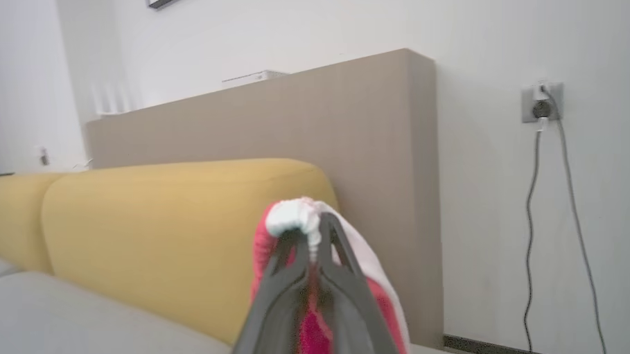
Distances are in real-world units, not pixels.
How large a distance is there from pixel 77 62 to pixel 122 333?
1401mm

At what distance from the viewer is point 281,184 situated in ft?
2.307

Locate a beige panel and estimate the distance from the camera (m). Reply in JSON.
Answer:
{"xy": [317, 126], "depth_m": 0.897}

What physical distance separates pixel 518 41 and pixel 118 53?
1.742 meters

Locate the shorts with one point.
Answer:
(300, 219)

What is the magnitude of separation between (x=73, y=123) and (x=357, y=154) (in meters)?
1.461

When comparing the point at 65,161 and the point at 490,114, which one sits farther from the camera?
the point at 65,161

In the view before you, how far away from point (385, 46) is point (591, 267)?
833 mm

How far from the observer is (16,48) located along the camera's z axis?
5.886 feet

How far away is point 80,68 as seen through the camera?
1554 mm

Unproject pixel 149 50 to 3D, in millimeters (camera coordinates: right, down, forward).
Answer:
(-790, -602, 1625)

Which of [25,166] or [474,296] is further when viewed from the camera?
[25,166]

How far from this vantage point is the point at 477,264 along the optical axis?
100.6 centimetres

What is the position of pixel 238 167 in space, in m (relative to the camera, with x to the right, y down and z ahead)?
(-0.171, -0.020, 0.754)

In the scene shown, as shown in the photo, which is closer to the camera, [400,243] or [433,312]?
[400,243]

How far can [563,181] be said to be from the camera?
86.1 centimetres

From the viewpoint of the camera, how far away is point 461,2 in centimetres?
92.3

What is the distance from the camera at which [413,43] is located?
100.7cm

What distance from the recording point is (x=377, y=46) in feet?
3.483
